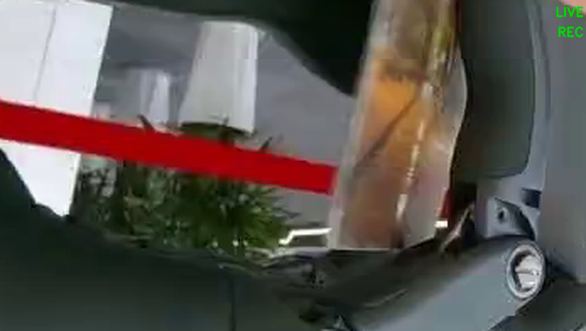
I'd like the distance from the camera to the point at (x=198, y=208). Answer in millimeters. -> roughly 2789 millimetres
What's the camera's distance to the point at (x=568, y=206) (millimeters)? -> roughly 1106 millimetres
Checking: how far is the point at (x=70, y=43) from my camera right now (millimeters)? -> roughly 2864 millimetres
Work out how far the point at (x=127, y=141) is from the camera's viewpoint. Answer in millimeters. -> roughly 1106 millimetres
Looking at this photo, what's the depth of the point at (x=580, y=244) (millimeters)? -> roughly 1085 millimetres
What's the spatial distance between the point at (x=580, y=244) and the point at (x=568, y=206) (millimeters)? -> roughly 62 millimetres
